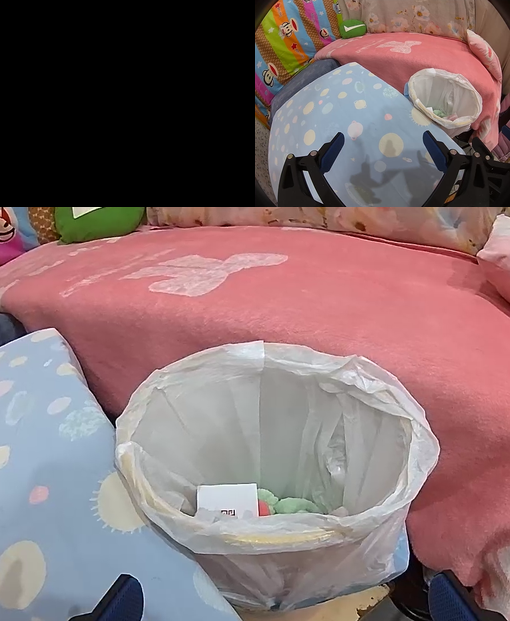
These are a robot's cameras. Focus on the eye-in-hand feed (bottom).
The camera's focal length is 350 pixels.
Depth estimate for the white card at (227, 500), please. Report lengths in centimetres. Approximately 38.0 cm.
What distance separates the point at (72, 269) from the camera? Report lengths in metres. Approximately 0.711 m.
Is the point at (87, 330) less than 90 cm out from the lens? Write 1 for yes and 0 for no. 1
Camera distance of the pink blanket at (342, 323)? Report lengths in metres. Approximately 0.385 m.
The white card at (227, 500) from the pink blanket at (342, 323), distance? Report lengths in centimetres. Approximately 23.6 cm.
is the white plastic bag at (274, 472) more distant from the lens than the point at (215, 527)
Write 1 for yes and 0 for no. 1
